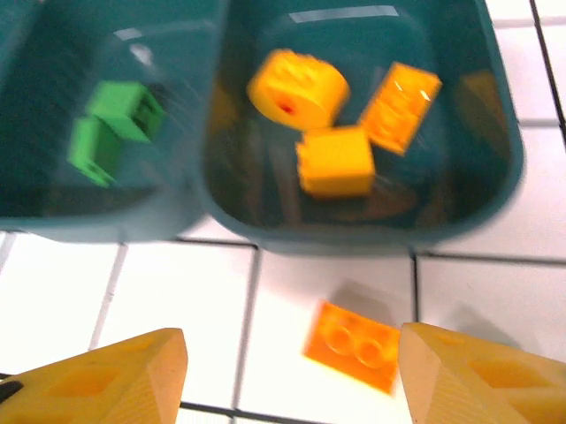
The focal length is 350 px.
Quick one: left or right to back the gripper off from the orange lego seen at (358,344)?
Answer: left
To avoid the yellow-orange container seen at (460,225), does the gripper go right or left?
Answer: left
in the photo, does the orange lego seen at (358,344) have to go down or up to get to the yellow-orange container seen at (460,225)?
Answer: up
